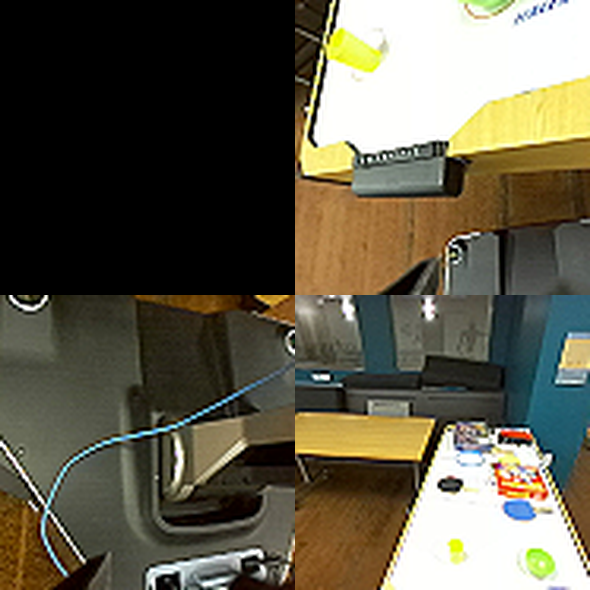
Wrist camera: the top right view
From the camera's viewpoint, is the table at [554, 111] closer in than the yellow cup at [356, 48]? yes
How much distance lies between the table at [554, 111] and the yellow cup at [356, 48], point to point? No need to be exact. 43cm
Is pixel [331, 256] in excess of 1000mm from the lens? yes
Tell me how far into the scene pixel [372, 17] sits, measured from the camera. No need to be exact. 68cm
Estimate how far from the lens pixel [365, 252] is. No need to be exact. 182cm
